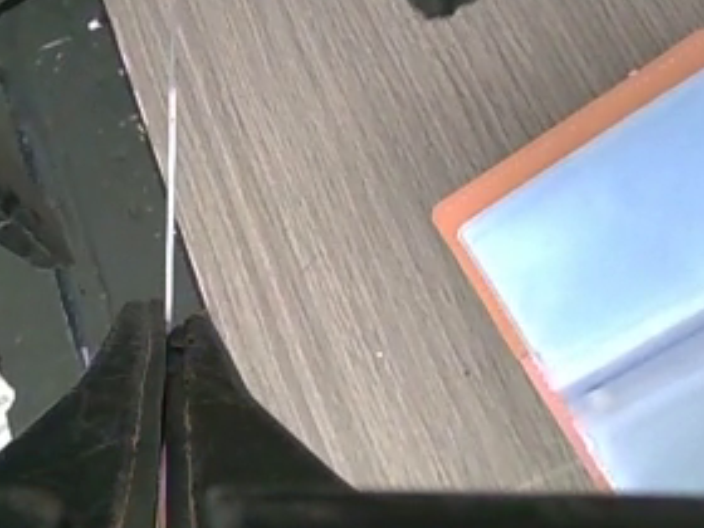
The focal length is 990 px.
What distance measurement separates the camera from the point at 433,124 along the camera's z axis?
13.95 inches

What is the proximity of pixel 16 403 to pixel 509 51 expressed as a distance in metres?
0.244

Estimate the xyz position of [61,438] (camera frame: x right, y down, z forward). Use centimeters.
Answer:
(-2.7, 1.6, 9.0)

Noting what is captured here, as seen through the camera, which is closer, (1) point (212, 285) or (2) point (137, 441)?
(2) point (137, 441)

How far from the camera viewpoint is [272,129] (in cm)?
37.8

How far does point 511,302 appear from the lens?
0.329m

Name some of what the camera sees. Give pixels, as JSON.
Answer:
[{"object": "credit card", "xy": [172, 172]}]

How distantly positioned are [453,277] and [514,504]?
1.018ft

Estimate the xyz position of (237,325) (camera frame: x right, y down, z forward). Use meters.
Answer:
(-0.044, 0.023, 0.374)

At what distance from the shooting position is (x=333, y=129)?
36.9cm

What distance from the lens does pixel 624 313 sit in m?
0.317

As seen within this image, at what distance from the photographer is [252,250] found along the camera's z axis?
37.5cm

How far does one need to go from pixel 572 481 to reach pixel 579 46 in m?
0.140

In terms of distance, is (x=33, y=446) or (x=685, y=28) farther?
(x=685, y=28)

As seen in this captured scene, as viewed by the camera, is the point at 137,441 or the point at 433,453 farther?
the point at 433,453

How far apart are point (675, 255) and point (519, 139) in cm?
6.3

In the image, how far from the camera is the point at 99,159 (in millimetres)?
408

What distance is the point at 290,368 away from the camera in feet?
1.193
